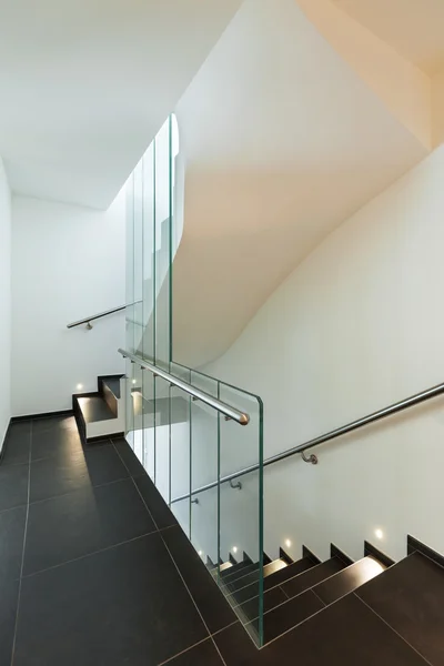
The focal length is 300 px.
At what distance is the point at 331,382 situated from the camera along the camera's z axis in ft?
6.60

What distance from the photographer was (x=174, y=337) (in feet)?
9.46

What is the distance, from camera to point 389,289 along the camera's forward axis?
165cm

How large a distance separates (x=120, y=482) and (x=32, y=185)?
2943 millimetres

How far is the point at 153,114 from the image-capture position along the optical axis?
199cm

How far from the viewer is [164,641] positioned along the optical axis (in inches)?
44.3

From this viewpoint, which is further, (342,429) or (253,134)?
(342,429)

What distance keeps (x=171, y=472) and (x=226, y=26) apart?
2383mm

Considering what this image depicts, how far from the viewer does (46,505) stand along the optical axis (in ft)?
6.31

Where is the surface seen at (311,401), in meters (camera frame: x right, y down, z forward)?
(0.64, 0.49, 2.18)

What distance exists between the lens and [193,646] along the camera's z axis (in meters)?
1.10

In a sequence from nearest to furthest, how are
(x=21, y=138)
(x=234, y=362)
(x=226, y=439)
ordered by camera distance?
(x=226, y=439) < (x=21, y=138) < (x=234, y=362)

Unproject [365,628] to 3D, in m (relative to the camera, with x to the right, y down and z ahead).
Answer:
(0.55, 1.12, 1.15)

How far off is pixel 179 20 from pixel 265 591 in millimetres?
3058

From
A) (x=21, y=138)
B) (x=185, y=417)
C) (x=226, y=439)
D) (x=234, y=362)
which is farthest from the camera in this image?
(x=234, y=362)

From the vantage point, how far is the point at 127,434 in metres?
2.87

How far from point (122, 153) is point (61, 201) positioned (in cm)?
143

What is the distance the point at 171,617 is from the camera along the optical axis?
47.9 inches

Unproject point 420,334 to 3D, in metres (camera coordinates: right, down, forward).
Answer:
(0.99, 0.01, 1.52)

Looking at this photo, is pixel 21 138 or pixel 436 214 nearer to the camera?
pixel 436 214

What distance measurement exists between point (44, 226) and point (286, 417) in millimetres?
3275

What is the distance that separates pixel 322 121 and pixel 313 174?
27 centimetres

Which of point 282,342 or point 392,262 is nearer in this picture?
point 392,262
